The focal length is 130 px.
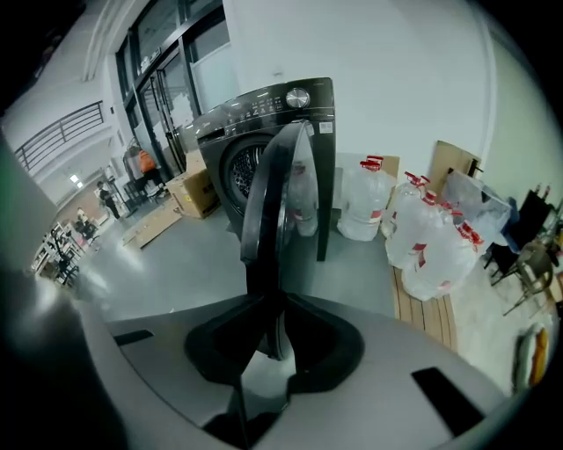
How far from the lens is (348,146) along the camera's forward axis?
90.1 cm

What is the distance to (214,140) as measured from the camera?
1.469 feet

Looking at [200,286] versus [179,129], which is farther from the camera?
[179,129]

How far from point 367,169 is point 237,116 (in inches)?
25.58

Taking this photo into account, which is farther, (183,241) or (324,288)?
(183,241)

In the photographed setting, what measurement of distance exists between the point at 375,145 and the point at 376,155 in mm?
78

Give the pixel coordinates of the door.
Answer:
[281, 202]

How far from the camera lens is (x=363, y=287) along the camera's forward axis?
580 mm

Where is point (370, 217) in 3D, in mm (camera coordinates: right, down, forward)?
(525, -58, 676)

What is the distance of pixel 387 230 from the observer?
0.797 meters

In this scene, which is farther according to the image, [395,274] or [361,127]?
[361,127]

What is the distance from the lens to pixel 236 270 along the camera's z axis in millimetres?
784

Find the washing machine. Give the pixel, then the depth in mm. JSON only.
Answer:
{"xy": [265, 109], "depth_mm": 322}

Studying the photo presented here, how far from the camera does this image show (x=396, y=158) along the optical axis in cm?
78.5

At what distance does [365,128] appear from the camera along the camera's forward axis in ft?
2.506

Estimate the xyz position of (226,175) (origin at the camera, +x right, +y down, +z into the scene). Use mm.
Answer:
(-246, -243, 570)

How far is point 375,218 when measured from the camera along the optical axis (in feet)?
2.223

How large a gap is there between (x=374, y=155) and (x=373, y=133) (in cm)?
17.5

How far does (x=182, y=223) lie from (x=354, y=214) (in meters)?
1.666
